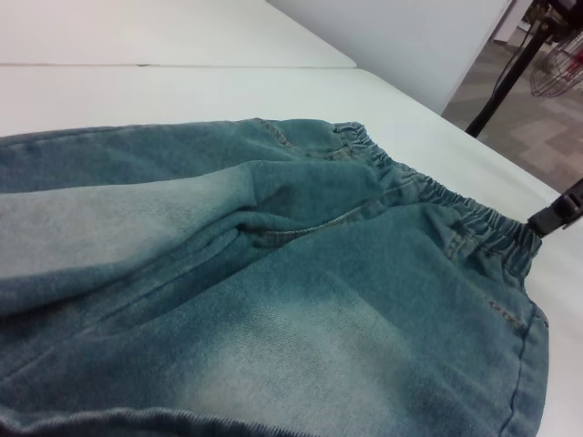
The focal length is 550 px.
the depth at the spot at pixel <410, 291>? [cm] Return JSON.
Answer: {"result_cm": 40.1}
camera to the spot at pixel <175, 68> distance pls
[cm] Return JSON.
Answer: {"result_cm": 57.6}
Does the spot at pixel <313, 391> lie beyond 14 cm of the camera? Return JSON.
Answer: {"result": true}
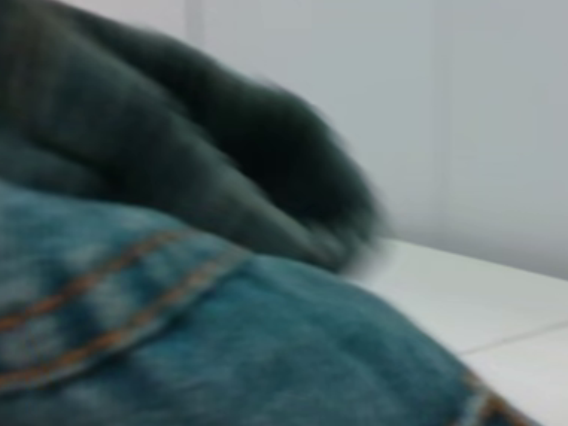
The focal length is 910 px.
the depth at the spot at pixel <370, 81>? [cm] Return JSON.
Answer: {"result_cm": 100.3}
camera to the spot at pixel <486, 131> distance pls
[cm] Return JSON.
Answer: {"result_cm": 90.1}
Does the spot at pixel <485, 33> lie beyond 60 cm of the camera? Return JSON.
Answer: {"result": true}
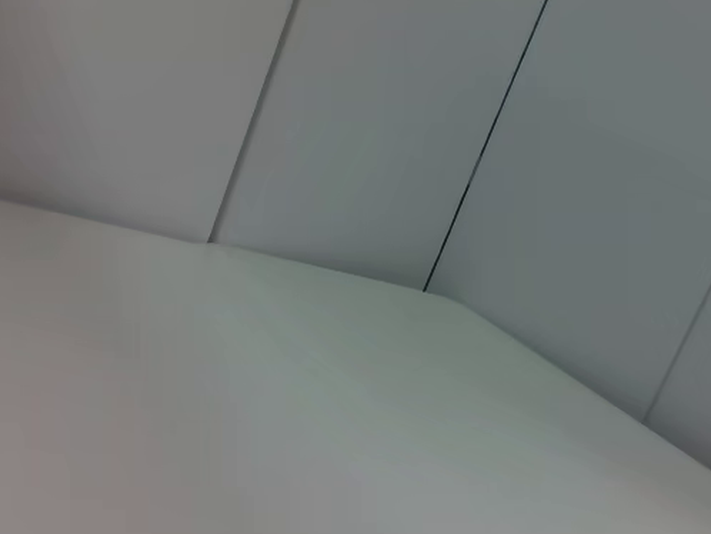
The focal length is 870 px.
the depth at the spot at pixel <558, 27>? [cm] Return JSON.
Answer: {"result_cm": 119.6}
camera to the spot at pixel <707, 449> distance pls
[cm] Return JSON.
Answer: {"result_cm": 95.3}
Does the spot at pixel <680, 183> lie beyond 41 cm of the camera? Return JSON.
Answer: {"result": true}
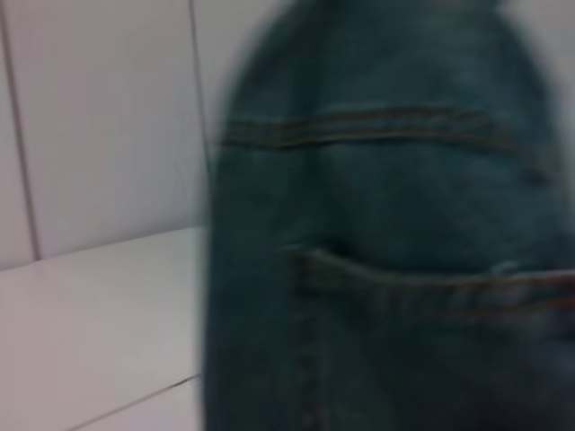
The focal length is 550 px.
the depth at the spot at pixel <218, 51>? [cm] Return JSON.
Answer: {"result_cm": 112.0}
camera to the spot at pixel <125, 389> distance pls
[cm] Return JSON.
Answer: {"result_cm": 43.5}
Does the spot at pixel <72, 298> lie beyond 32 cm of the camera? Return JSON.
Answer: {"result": true}
